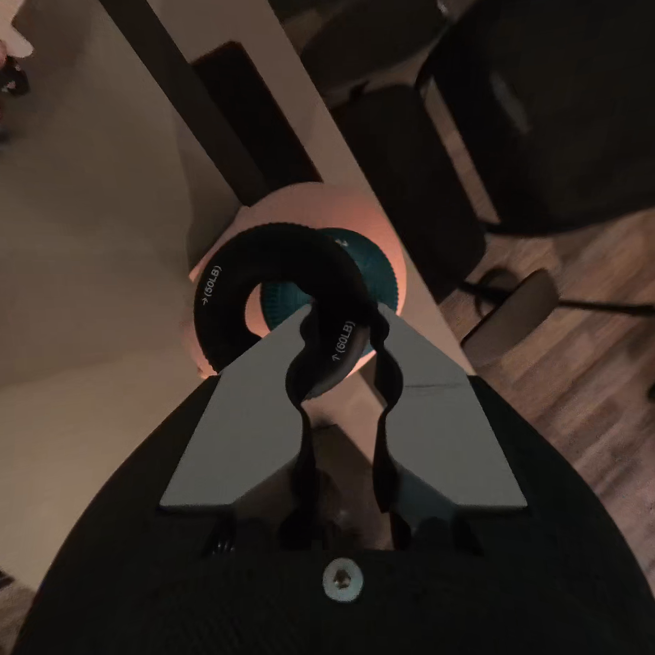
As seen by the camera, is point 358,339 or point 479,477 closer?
point 479,477

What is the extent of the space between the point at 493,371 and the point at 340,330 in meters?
1.607

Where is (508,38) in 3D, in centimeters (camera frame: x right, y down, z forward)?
(31.6, -49.8, 60.3)

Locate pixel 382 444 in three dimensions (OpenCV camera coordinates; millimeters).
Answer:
(12, 26, 75)

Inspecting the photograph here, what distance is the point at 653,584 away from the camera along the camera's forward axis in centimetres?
219.0

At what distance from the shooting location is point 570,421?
173.3 cm

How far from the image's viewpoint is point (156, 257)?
19.42 inches

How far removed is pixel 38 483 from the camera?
496 millimetres

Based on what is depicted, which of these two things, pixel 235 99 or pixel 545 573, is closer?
pixel 545 573

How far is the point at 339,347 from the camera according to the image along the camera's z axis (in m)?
0.143

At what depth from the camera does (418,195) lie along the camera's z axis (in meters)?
0.829

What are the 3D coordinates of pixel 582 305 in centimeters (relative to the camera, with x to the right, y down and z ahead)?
(83.1, -6.9, 108.4)

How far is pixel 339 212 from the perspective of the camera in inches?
10.20

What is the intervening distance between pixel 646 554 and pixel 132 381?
3.194 m

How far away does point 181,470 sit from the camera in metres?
0.071

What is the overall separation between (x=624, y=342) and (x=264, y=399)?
7.575 feet

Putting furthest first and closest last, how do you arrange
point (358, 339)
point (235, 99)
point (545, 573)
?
point (235, 99), point (358, 339), point (545, 573)

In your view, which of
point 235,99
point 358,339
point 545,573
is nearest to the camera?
point 545,573

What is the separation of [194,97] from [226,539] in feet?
1.827

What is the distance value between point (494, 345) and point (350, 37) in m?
0.553

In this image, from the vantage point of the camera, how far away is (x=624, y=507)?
1968mm

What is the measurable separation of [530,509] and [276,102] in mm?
574
